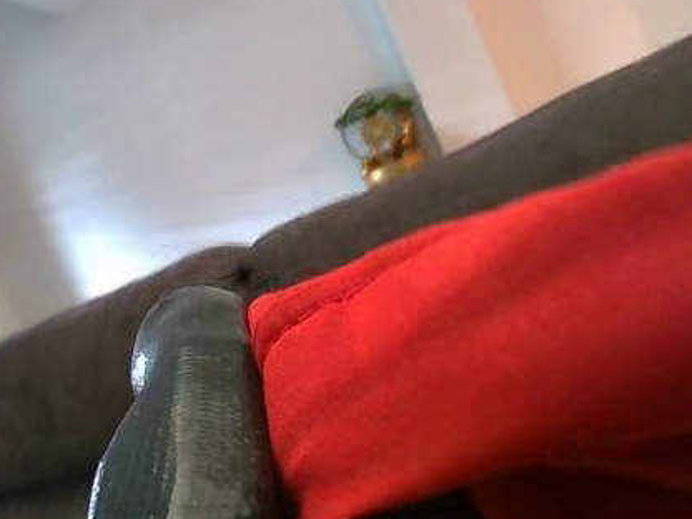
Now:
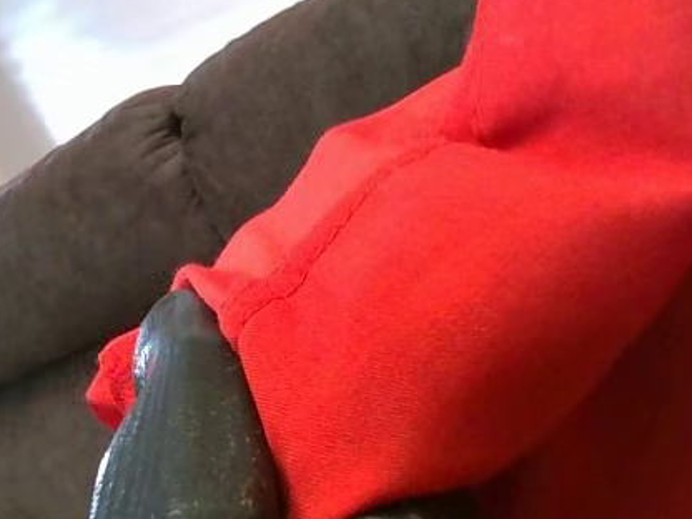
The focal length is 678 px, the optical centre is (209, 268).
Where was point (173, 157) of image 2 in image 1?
hidden
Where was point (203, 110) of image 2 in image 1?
[273, 267]
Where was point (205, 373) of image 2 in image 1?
on the gripper
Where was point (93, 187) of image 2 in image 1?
hidden
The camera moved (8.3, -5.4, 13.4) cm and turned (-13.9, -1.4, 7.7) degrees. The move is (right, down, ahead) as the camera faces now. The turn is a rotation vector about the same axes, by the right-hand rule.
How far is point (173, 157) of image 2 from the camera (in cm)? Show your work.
In image 1: hidden, so can't triangulate
Depth by eye ≈ 65.8 cm
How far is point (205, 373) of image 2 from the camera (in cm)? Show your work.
In image 1: it moves with the camera, so can't triangulate
Depth by eye ≈ 6.4 cm
